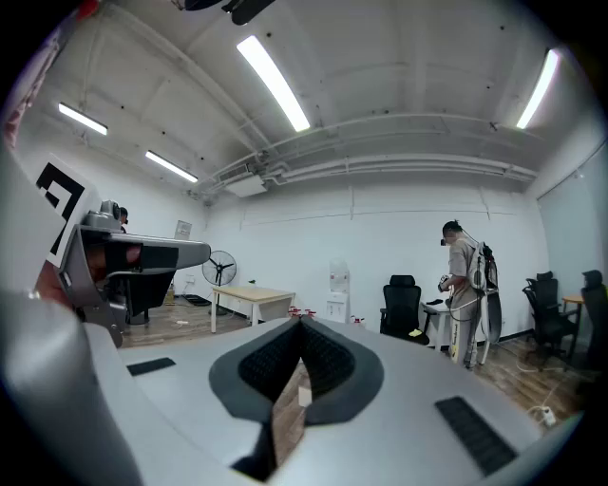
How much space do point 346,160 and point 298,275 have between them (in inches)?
77.64

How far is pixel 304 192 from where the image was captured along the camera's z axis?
2.764 meters

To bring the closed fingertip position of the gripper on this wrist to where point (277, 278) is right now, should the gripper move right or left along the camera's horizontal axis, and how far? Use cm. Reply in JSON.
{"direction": "left", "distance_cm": 46.2}

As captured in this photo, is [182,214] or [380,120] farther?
[182,214]

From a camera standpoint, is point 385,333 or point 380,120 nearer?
point 385,333

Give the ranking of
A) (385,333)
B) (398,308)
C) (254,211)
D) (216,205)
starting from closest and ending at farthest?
(385,333) < (398,308) < (254,211) < (216,205)

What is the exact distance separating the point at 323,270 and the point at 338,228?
0.736 m

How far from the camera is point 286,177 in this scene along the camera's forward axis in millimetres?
2408

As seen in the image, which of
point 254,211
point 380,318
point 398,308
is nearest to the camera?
point 398,308

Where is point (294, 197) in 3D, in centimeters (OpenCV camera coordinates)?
(-19.3, -97.4, 283.2)

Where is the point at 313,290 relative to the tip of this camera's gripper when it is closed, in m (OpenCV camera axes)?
(0.162, 0.686, 2.170)

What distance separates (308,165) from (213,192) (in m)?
2.602

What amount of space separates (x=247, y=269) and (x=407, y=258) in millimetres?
2916

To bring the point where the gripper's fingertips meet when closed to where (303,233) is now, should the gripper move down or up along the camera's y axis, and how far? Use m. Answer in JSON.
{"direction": "up", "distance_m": 0.281}

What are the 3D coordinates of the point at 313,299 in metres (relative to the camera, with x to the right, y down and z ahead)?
(0.169, 0.872, 2.238)

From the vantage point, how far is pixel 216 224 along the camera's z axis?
3704mm

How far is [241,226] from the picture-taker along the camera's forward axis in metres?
3.248

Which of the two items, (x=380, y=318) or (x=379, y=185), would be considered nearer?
(x=380, y=318)

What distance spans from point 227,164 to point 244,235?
5.557 ft

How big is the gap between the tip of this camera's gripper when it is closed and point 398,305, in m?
2.098

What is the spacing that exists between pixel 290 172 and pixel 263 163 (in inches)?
27.97

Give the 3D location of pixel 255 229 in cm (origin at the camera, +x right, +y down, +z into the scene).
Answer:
(-106.3, -36.2, 304.8)

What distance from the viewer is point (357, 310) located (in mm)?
1953

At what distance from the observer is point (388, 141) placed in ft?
6.655

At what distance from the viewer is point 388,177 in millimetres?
2181

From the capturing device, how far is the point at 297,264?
2.483 meters

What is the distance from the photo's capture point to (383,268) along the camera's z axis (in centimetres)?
194.8
